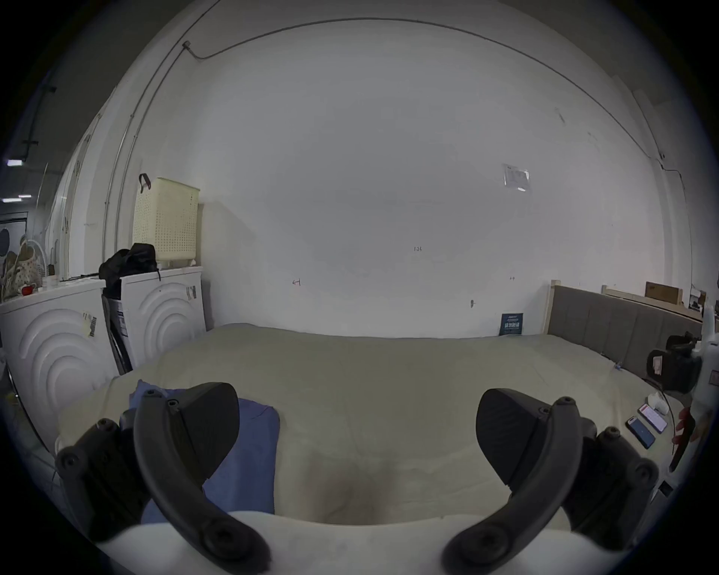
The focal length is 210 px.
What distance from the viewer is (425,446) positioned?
358 millimetres

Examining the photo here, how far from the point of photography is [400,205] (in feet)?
3.397

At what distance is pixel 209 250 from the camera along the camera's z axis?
1120 millimetres

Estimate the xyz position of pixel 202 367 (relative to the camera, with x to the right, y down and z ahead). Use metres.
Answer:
(-0.569, 0.285, 0.594)

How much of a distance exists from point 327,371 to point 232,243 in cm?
95.2

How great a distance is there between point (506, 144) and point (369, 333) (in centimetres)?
147.8

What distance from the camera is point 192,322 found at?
0.945 m

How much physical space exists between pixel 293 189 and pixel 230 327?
0.843 meters

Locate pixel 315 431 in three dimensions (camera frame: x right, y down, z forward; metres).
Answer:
(-0.100, 0.324, 0.406)

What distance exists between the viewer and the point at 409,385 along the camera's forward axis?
0.617 meters

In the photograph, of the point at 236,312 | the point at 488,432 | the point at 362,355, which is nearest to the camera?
the point at 488,432

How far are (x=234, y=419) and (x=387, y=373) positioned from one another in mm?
684

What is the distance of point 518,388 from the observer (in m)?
0.513

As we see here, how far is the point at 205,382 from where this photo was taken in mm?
516

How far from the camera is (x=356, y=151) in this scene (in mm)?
1000

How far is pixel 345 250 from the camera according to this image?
3.547ft

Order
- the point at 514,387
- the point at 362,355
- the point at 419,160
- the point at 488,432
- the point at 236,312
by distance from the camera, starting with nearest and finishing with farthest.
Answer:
1. the point at 488,432
2. the point at 514,387
3. the point at 362,355
4. the point at 419,160
5. the point at 236,312

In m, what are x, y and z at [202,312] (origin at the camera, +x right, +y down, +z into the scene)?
(-0.937, 0.140, 1.036)

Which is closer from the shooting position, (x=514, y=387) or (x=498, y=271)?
(x=514, y=387)

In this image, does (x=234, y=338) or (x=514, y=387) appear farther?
(x=234, y=338)

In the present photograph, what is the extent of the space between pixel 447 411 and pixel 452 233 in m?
0.884

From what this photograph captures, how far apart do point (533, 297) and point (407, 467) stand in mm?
1285
